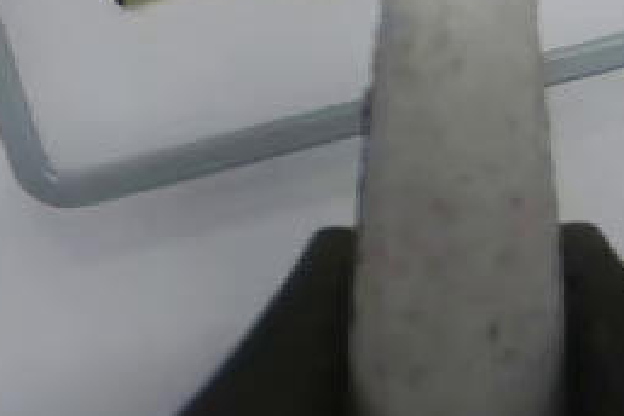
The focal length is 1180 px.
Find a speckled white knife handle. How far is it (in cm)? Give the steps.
Pixel: (458, 320)
Edges: (362, 223), (558, 224)
Size in the image = √((558 - 362)² + (224 - 223)²) = 196 px
True size ≈ 1.7 cm
Distance = focal length · true size / size in the image = 1180 · 1.7 / 196 = 10.2 cm
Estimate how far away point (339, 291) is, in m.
0.102
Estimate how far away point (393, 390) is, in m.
0.093
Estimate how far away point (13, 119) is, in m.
0.276
